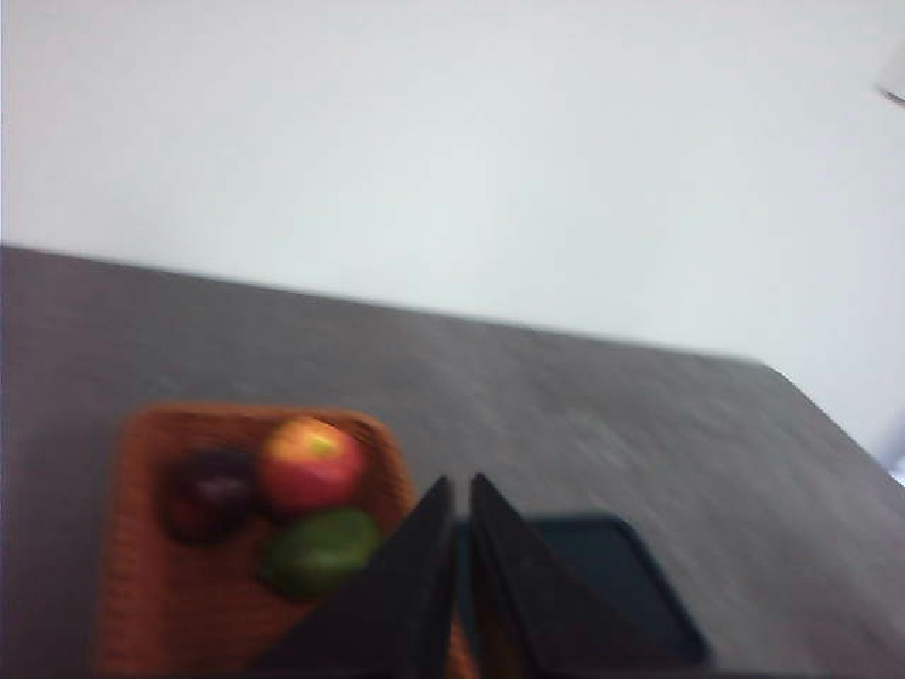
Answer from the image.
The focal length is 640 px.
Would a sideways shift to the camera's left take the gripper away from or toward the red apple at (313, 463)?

toward

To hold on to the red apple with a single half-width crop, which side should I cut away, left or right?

right

